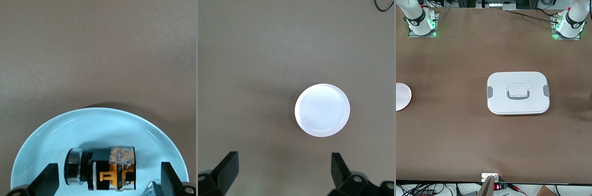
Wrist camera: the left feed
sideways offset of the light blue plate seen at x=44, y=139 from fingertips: left: 73 mm
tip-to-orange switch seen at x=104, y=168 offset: left: 5 mm, down: 1 mm and back: 5 mm
